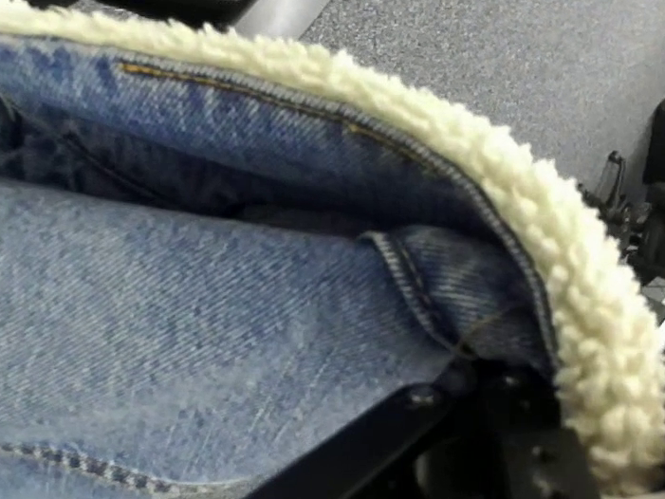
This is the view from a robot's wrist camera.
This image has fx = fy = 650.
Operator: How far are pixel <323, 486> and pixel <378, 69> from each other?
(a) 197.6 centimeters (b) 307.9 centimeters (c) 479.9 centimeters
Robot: (a) 197.6 centimeters
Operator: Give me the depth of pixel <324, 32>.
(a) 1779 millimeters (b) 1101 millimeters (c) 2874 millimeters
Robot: (a) 1779 millimeters
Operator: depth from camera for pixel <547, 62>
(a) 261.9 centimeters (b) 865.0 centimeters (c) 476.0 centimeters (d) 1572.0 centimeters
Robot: (a) 261.9 centimeters
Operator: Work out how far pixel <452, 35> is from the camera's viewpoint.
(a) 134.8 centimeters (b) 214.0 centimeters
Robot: (b) 214.0 centimeters
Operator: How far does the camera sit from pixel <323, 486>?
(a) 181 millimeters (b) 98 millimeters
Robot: (b) 98 millimeters
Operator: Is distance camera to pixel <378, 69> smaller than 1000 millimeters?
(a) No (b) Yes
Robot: (a) No
